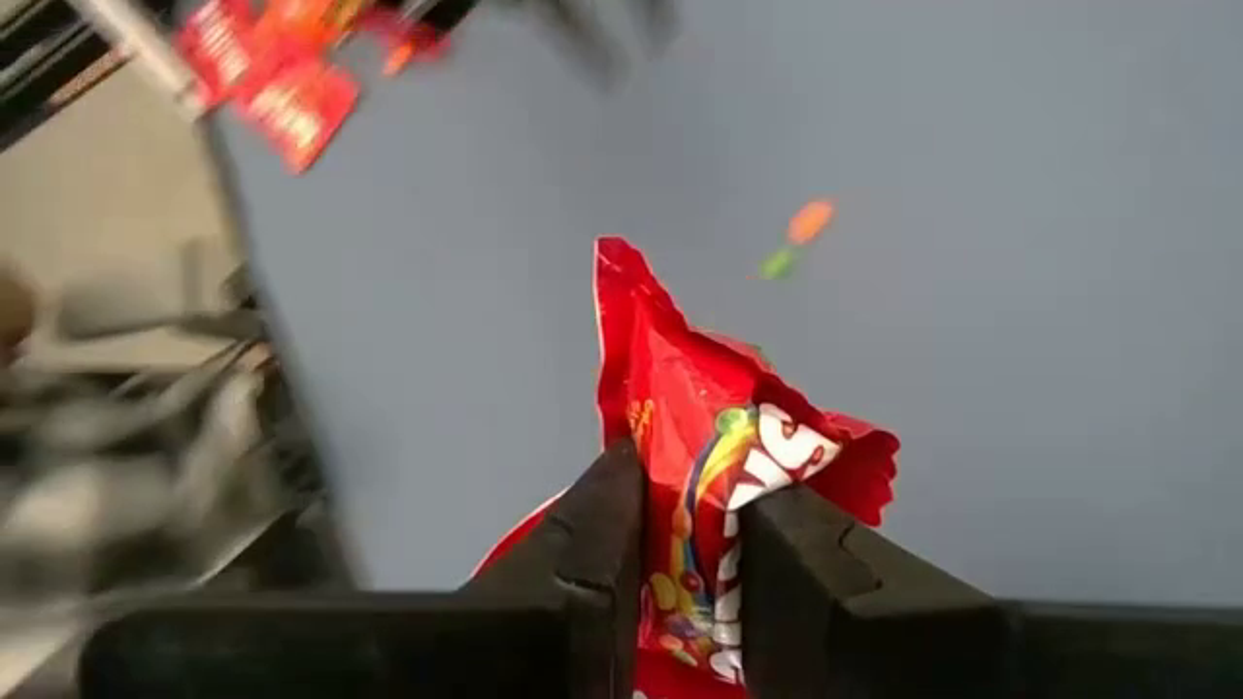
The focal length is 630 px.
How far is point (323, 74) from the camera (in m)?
0.459
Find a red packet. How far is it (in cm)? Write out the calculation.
Position in the image: (300, 103)
Opposite edges: (268, 134), (334, 68)
Apparent size = sqrt((334 - 268)**2 + (134 - 68)**2) = 93 px
True size ~ 7.3 cm
Depth = focal length * true size / apparent size = 630 * 7.3 / 93 = 49.5 cm
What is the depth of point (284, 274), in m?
0.469
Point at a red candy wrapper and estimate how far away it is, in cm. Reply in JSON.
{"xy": [731, 435], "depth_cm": 8.7}
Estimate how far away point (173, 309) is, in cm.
50.0
